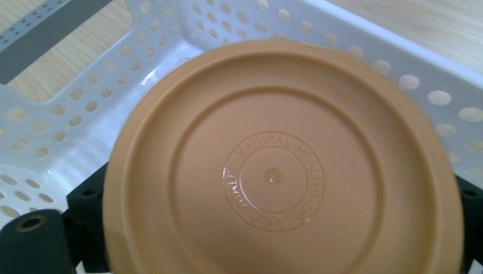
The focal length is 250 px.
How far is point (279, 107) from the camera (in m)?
0.080
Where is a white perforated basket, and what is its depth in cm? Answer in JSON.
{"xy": [59, 133], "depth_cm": 16.1}
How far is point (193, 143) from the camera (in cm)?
7.6
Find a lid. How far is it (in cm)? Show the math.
Position in the image: (288, 201)
Endpoints: (112, 156), (445, 156)
Span in the image = 445 − 112 = 333 px
Real span ≈ 9.2 cm
Depth = focal length × real span ÷ span in the image = 250 × 9.2 ÷ 333 = 6.9 cm
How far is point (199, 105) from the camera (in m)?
0.078
